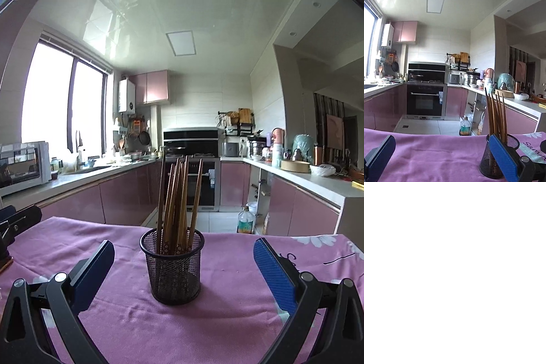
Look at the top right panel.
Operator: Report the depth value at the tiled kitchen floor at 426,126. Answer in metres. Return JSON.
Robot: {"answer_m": 2.039}
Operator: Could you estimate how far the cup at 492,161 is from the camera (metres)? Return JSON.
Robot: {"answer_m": 0.222}
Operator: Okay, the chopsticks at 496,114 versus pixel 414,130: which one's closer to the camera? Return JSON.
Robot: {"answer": "chopsticks at 496,114"}
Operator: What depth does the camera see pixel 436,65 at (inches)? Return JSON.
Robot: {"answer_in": 105.6}
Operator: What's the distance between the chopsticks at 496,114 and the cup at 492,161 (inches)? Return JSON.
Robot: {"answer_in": 4.9}
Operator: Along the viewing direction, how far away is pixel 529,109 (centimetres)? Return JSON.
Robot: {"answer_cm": 72.3}
